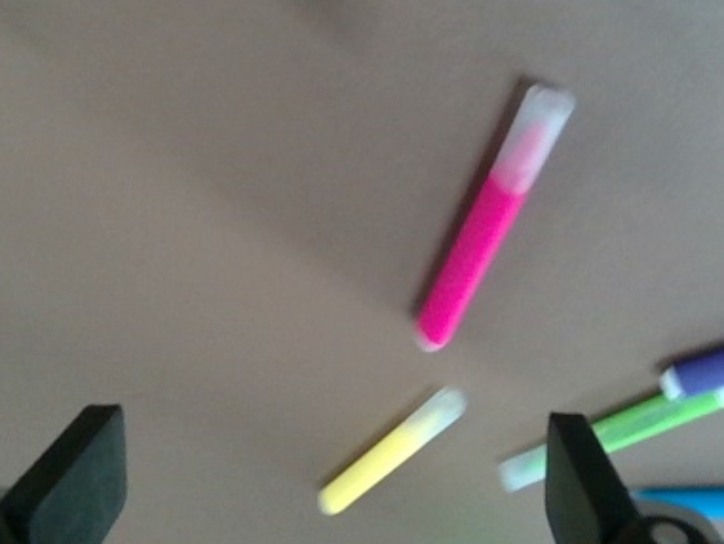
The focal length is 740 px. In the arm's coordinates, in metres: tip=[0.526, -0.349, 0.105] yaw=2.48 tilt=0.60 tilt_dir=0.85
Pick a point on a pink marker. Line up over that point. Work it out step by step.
Pink marker: at (542, 113)
Where the gripper would land: (362, 147)
Error right in the picture ≈ 0.058 m
Error up in the picture ≈ 0.020 m
Picture right, in the arm's axes = (cos(yaw), sin(yaw)) = (cos(2.48), sin(2.48)) = (-0.789, 0.614)
Picture up, in the arm's axes = (-sin(yaw), cos(yaw)) = (-0.614, -0.789)
Move = error right × picture right + error up × picture up = 0.058 × (-0.789, 0.614) + 0.020 × (-0.614, -0.789) = (-0.058, 0.020) m
Target = tip + move = (0.526, -0.349) + (-0.058, 0.020) = (0.468, -0.329) m
Length of the move = √((-0.058)² + 0.020²) = 0.061 m
Already lined up (within 0.02 m)? 0.061 ≥ 0.02, so no
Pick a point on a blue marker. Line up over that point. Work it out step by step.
Blue marker: at (721, 503)
Where the gripper would land: (362, 147)
Error right in the picture ≈ 0.194 m
Error up in the picture ≈ -0.252 m
Picture right, in the arm's axes = (cos(yaw), sin(yaw)) = (cos(2.48), sin(2.48)) = (-0.789, 0.614)
Picture up, in the arm's axes = (-sin(yaw), cos(yaw)) = (-0.614, -0.789)
Move = error right × picture right + error up × picture up = 0.194 × (-0.789, 0.614) + (-0.252) × (-0.614, -0.789) = (0.002, 0.318) m
Target = tip + move = (0.526, -0.349) + (0.002, 0.318) = (0.528, -0.031) m
Length of the move = √(0.002² + 0.318²) = 0.318 m
Already lined up (within 0.02 m)? 0.318 ≥ 0.02, so no
